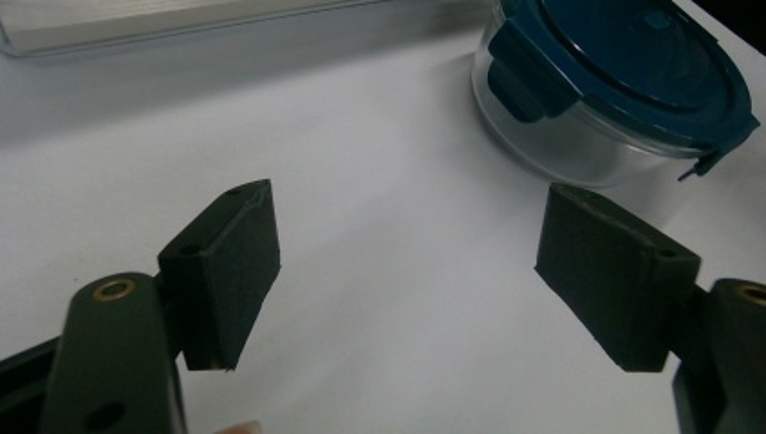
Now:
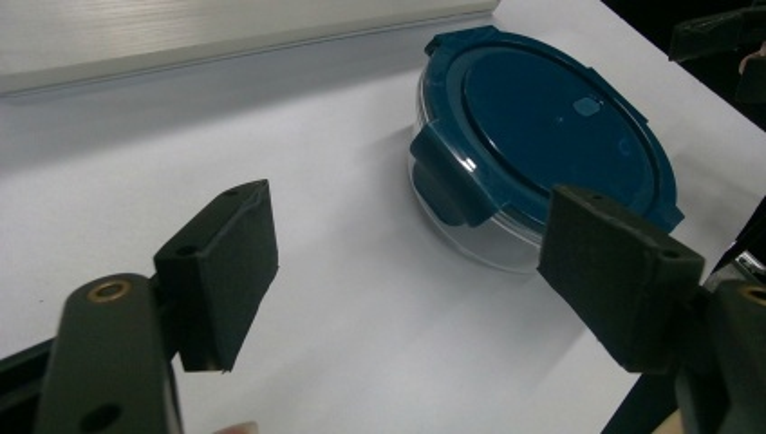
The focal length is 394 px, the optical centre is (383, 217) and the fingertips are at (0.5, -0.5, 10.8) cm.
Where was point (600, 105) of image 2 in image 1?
[669, 21]
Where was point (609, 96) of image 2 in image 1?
[675, 12]
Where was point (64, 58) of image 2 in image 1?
[90, 13]
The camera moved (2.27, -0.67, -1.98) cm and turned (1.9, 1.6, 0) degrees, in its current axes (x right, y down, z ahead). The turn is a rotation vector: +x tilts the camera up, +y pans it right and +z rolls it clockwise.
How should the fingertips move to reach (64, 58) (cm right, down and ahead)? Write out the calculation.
Same point in image 1: (90, 13)
Lens distortion: small
Corrected for the turn = (90, 13) rotated by (-1.9, -1.6, 0) degrees = (78, 25)
Parallax in y = 25 - 58 = -33 px
Pixels from centre = 25 - 217 = -192 px
Depth = (focal length * move down - pixels from centre * move ahead) / parallax = (394 * (-0.67) - (-192) * (-1.98)) / (-33) = (-263.98 - 380.16) / (-33) = -644.14 / (-33) = 19.5 cm
Right of the camera ~ -16.0 cm
Down from the camera ~ -7.9 cm
From the fingertips = (right, down, depth) - fingertips = (-16.0, -7.9, 19.5) - (0.5, -0.5, 10.8) = (-16.5, -7.4, 8.7) cm
Between the fingers? no
